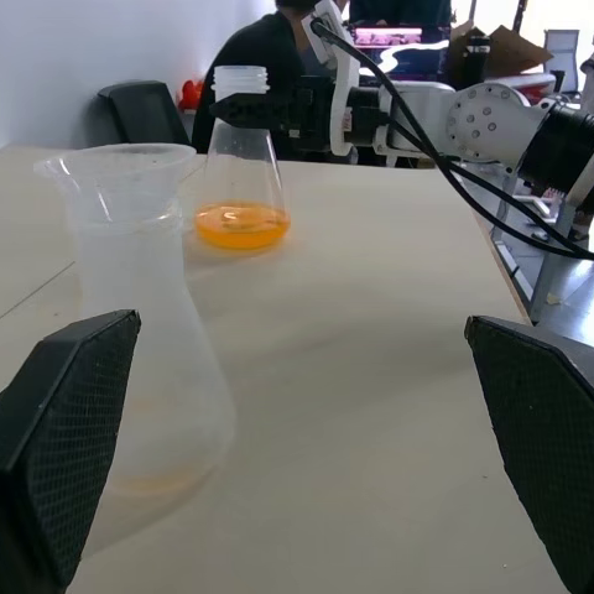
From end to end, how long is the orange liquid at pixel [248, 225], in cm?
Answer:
Approximately 8.7cm.
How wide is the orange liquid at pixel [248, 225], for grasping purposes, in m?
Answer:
Approximately 0.043m.
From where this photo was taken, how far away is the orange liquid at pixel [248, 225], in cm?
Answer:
Approximately 43.2cm.
